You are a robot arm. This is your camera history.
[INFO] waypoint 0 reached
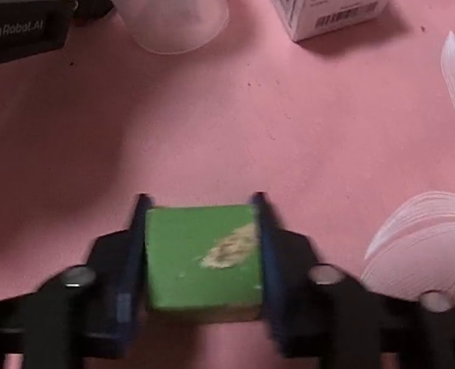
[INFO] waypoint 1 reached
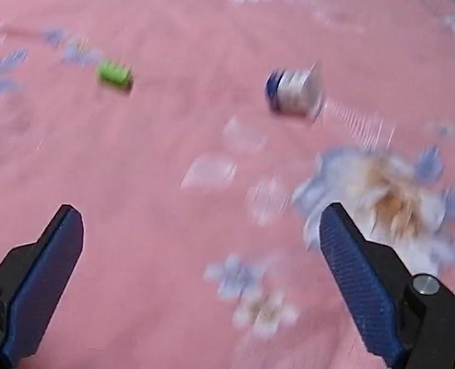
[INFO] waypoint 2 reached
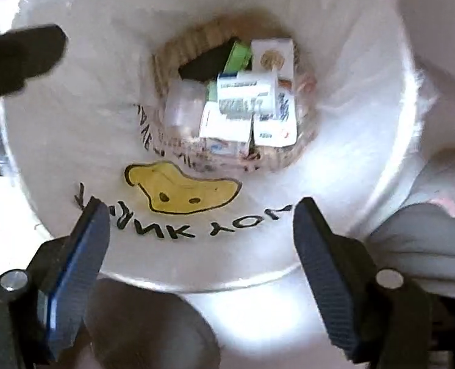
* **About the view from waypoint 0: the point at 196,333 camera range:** 10.9cm
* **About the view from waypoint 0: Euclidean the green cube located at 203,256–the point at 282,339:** 3.1cm
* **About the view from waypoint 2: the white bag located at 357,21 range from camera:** 20.5cm
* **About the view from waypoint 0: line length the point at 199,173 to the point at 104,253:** 4.7cm
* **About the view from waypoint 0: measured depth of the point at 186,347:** 10.8cm
